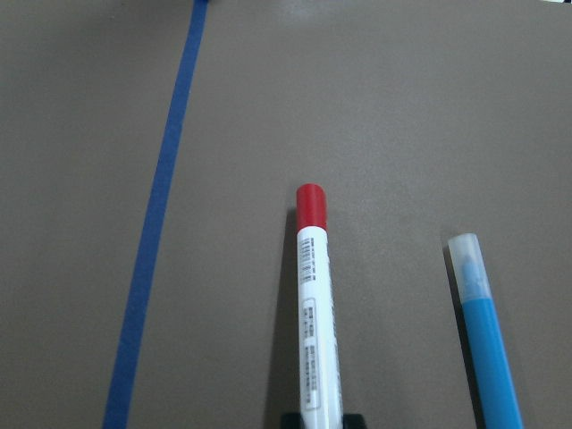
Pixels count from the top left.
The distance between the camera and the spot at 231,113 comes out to 262 mm.
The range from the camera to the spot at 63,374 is 184 mm.
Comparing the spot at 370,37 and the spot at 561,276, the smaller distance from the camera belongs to the spot at 561,276.
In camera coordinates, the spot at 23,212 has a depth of 219 mm.
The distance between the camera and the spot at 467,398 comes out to 193 mm.
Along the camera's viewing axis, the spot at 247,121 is 260 mm out.
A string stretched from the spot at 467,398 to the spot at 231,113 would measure 205 mm.
